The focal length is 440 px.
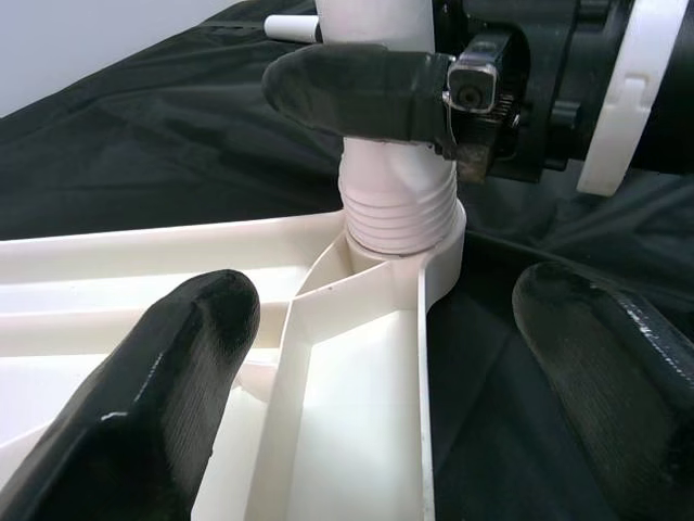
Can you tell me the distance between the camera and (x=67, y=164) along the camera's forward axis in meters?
0.405

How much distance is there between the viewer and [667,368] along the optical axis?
0.060 m

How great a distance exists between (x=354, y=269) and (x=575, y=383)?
147 mm

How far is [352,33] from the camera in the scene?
0.131 meters

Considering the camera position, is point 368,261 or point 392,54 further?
point 368,261

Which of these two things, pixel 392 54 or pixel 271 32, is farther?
pixel 271 32

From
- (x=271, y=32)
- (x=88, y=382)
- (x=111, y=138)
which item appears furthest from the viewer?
(x=271, y=32)

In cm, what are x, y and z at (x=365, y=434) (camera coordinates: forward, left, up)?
(17.1, -0.8, -6.7)

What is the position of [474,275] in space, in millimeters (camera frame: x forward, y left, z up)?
(233, -68, -8)

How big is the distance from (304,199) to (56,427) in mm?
246

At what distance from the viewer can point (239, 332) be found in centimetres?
9.1

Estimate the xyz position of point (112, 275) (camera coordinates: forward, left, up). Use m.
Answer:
(0.271, 0.142, -0.009)

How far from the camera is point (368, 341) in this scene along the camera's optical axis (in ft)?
0.656

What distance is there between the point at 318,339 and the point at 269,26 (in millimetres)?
530

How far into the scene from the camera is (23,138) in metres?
0.480

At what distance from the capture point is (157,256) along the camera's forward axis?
260 millimetres

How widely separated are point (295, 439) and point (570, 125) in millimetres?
144

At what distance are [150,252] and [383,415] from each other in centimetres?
16.7

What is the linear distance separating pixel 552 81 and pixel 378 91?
0.044 metres

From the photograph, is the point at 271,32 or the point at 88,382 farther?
the point at 271,32

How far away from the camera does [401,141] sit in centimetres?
13.4

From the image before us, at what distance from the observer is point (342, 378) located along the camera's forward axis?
190mm

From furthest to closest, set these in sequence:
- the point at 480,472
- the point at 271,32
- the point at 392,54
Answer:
the point at 271,32, the point at 480,472, the point at 392,54
